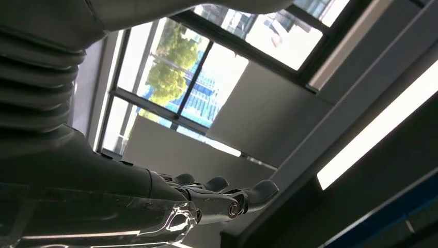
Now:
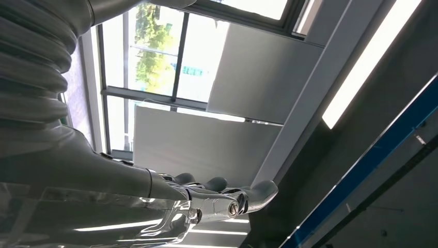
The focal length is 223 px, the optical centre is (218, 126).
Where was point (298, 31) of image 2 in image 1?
[311, 84]
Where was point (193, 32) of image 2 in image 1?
[213, 60]
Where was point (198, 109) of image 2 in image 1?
[198, 132]
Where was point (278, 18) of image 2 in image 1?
[296, 69]
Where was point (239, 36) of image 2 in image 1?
[256, 75]
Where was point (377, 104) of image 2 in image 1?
[372, 175]
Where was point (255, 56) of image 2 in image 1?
[266, 97]
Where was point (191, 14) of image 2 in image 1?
[215, 44]
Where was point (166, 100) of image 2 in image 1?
[169, 115]
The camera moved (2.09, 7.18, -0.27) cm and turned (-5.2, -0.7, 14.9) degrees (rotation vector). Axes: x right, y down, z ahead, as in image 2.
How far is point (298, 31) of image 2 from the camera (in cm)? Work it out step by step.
Match in image 1: (311, 84)
Lens distortion: small
With the camera's turn undone = (311, 84) rotated by (5.2, 0.7, -14.9) degrees = (300, 39)
Shift in y = 39 - 31 = 8 px, too small to triangulate
Depth by eye ~ 191.4 cm
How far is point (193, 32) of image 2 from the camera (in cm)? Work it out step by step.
Match in image 1: (213, 60)
Lens distortion: small
With the camera's turn undone = (213, 60) rotated by (5.2, 0.7, -14.9) degrees = (196, 41)
Shift in y = 41 - 32 = 9 px, too small to triangulate
Depth by eye ~ 189.7 cm
